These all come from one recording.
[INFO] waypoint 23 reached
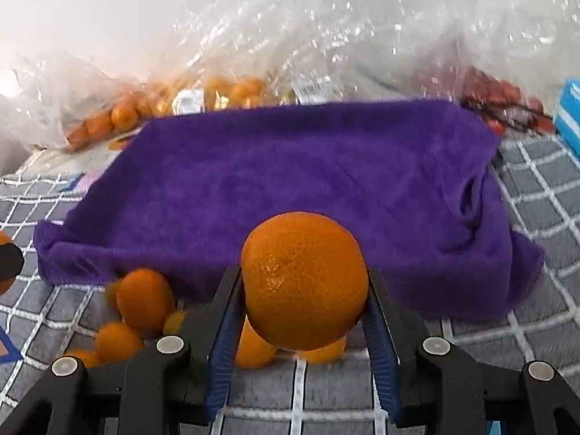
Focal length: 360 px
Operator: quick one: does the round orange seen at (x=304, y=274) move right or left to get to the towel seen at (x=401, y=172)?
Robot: right
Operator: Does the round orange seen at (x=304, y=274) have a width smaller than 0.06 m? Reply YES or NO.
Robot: YES
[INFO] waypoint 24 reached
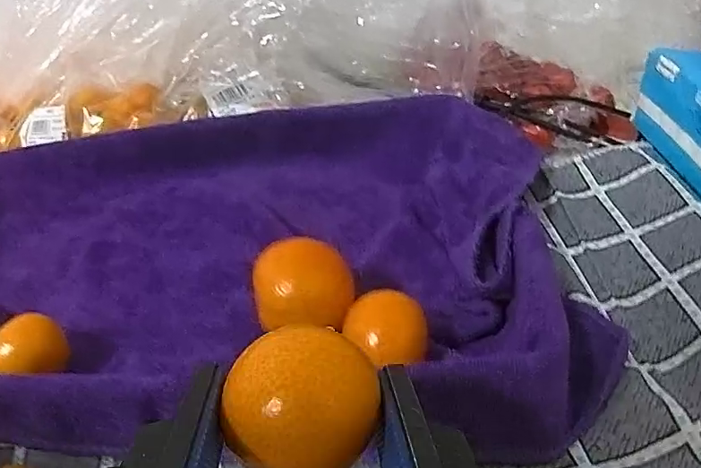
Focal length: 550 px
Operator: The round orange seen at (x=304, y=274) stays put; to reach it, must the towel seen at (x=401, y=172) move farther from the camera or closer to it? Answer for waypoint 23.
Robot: closer
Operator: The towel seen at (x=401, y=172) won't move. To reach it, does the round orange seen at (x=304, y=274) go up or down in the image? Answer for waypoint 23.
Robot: up
